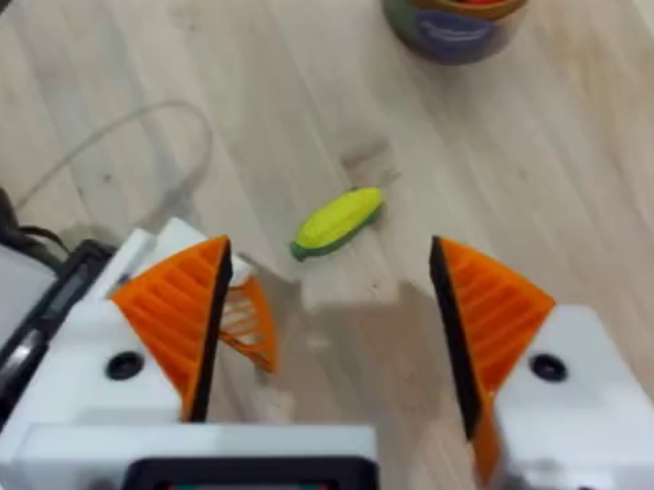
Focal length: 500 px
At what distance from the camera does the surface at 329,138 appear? Its depth is about 46.1 centimetres.
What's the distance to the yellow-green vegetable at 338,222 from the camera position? Somewhere near 42.1 centimetres.
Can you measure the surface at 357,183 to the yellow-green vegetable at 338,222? approx 5.5 centimetres
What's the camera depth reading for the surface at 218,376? It's 43.6 centimetres away.
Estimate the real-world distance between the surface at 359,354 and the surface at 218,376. About 12.4 centimetres, straight-line.
